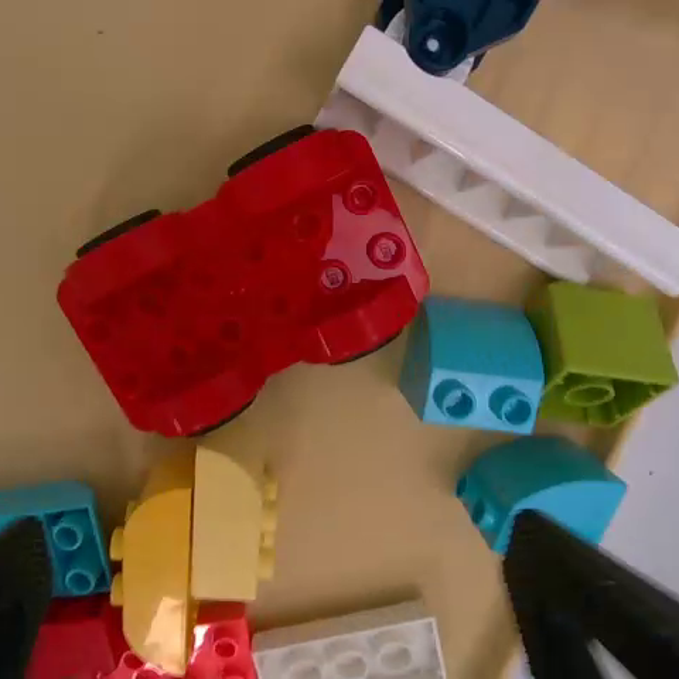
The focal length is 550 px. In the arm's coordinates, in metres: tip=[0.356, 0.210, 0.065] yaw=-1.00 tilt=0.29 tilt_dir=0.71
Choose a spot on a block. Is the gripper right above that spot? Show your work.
Block: pixel (473, 371)
Going straight down, the gripper lands at: (289, 399)
Error right in the image ~ 0.051 m
Error up in the image ~ 0.016 m
Image right, in the arm's axes = (cos(yaw), sin(yaw)) = (cos(-1.00), sin(-1.00)) = (0.540, -0.841)
Image up, in the arm's axes = (-sin(yaw), cos(yaw)) = (0.841, 0.540)
Move = error right * image right + error up * image up = 0.051 * (0.540, -0.841) + 0.016 * (0.841, 0.540) = (0.041, -0.034) m
Target = tip + move = (0.356, 0.210) + (0.041, -0.034) = (0.397, 0.176) m
Distance to move = sqrt(0.041**2 + (-0.034)**2) = 0.053 m
Lined up (within 0.02 m)? 0.053 >= 0.02, so no
